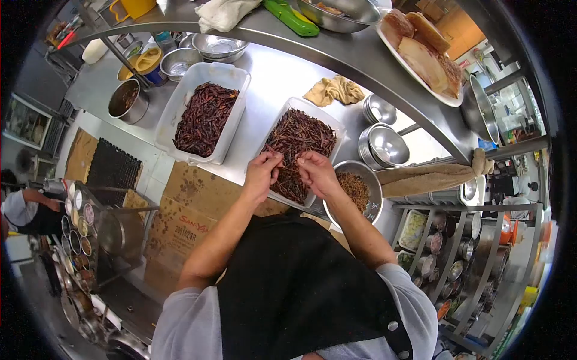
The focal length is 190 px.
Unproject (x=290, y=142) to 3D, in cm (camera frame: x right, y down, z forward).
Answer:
(3.4, -13.5, 66.5)

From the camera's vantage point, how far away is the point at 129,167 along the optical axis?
1.516 meters

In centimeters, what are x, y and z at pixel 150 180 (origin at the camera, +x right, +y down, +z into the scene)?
(-131.9, 0.6, 152.3)

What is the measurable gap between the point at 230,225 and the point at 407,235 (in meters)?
1.587

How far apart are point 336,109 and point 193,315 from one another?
0.829 metres

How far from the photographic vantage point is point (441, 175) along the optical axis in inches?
13.62

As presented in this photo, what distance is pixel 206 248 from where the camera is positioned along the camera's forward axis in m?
0.372

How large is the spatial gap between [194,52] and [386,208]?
2.033 meters

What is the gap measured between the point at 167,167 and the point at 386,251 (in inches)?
70.17

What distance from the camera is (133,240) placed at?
1340 mm

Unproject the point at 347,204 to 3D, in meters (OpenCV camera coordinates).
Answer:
(0.169, 0.063, 0.446)

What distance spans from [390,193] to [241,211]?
54.2 centimetres

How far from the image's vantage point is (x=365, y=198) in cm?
66.8

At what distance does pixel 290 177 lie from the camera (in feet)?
2.168

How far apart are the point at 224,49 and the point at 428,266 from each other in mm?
1911

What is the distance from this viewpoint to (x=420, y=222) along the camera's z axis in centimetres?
129.0

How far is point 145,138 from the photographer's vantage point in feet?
2.485

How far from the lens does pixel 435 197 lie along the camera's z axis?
1.014 metres
